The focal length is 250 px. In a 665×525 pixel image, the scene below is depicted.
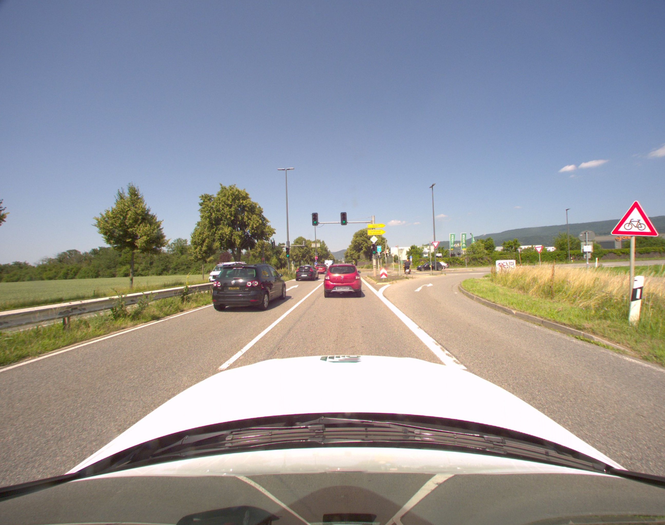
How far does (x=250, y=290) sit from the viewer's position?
756cm

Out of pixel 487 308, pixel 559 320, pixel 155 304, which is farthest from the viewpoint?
pixel 487 308

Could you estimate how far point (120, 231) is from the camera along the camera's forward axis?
76.8 feet

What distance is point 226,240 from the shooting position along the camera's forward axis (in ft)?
142

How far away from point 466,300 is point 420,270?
3053 cm

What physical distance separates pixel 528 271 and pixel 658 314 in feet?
27.7

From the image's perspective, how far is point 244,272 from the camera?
7.80 metres

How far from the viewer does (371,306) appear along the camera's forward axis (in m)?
8.78

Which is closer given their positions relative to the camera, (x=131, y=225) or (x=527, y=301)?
(x=527, y=301)

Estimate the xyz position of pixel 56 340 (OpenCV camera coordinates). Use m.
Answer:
(-5.43, 1.51, 4.82)

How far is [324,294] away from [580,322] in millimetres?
8126

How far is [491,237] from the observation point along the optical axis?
239 feet

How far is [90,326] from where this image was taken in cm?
576

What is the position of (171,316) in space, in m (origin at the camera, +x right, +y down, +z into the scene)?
(-4.98, 1.65, 7.48)

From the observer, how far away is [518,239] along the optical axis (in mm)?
73033

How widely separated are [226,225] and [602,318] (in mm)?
46202

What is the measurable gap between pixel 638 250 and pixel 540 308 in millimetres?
62584

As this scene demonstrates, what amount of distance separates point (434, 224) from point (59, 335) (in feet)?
121

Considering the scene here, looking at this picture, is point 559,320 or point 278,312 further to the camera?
point 278,312

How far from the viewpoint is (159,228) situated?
25.5 m

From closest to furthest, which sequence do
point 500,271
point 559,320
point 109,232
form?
1. point 559,320
2. point 500,271
3. point 109,232

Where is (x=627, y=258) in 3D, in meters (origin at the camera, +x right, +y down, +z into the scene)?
(53.13, -0.55, 45.59)

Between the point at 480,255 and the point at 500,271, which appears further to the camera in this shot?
the point at 480,255
